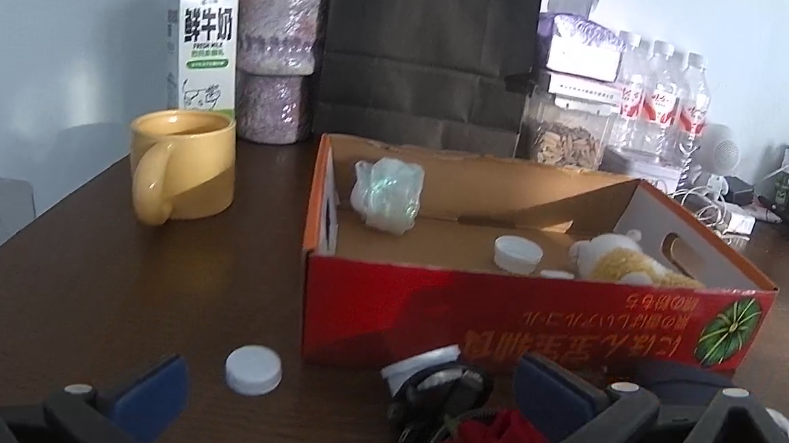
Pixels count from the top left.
1. True or false: the cap at 254,369 is not smaller than the yellow mug in real life?
false
2. With y measured upward from the image's bottom edge, is the y of the plush toy greater than the y of the yellow mug?
no
3. If both were equally far from the lens, would the cap at 254,369 block less of the view behind it than the yellow mug?
yes
4. Measuring in pixels up from the bottom edge of the photo, is the cap at 254,369 at a greater height than the plush toy?
no
5. If a sonar at the camera pinged, whose echo would come back last, the cap at 254,369 or the yellow mug?
the yellow mug
6. Which wording, farther from or closer to, turns 'the cap at 254,369 is ___ the lens than the yellow mug' into a correct statement?
closer to
